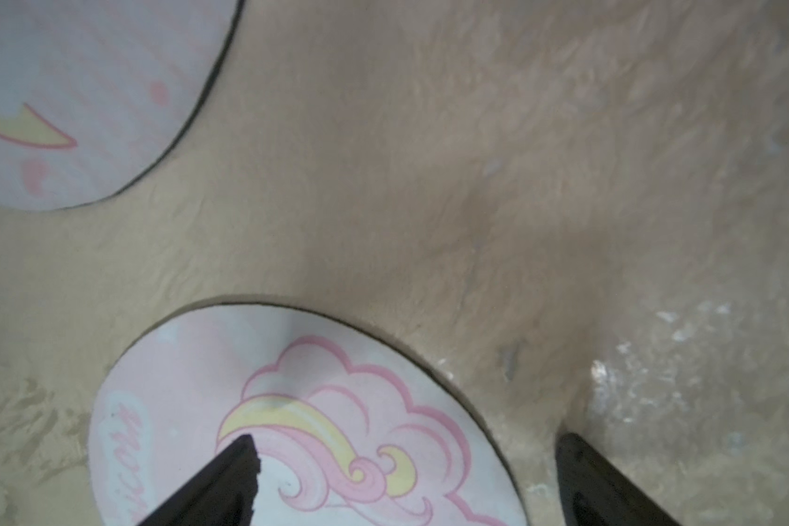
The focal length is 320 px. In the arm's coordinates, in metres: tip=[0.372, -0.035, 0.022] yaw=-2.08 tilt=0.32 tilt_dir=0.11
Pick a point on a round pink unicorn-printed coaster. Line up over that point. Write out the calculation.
Round pink unicorn-printed coaster: pixel (352, 389)
Spot straight below the gripper: (415, 431)
Error right in the picture ≈ -0.022 m
Error up in the picture ≈ 0.013 m
Picture right, in the arm's axes = (cos(yaw), sin(yaw)) = (cos(-2.08), sin(-2.08)) = (-0.487, -0.873)
Picture up, in the arm's axes = (-sin(yaw), cos(yaw)) = (0.873, -0.487)
Move = error right * picture right + error up * picture up = -0.022 * (-0.487, -0.873) + 0.013 * (0.873, -0.487) = (0.022, 0.013) m
New position = tip + move = (0.372, -0.035) + (0.022, 0.013) = (0.394, -0.022) m
Distance to move = sqrt(0.022^2 + 0.013^2) = 0.026 m
Lined up before moving (within 0.02 m)? 0.026 >= 0.02, so no
